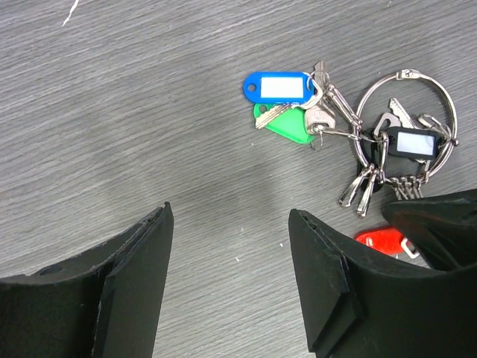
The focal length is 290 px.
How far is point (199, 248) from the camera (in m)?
0.213
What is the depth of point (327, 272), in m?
0.091
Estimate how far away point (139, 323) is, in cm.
9.5
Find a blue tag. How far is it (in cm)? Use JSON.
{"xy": [264, 87], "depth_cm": 20.0}
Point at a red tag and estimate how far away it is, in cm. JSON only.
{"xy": [384, 240], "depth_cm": 22.2}
